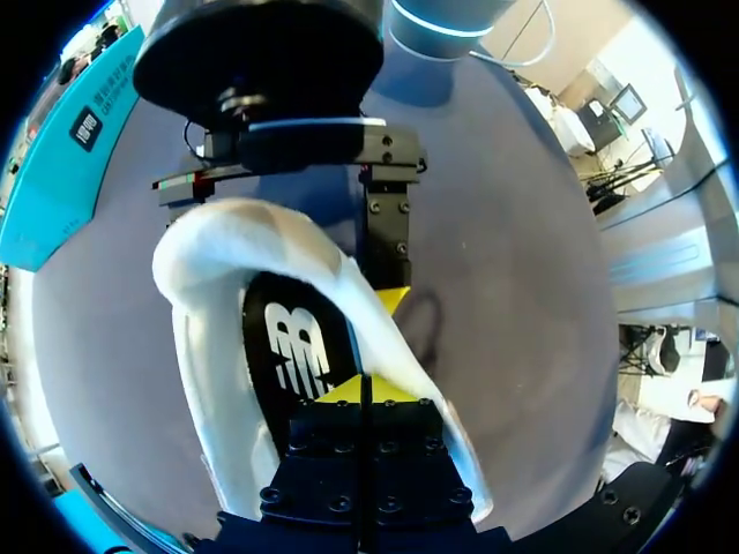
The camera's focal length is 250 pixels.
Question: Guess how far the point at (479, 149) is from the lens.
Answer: I'd say 0.201 meters.

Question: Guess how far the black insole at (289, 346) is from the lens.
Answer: I'd say 0.112 meters.

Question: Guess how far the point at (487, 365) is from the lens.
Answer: I'd say 0.168 meters.

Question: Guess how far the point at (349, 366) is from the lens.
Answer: I'd say 0.113 meters.

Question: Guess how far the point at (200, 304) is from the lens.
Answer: I'd say 0.068 meters.

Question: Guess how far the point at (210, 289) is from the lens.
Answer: I'd say 0.072 meters.

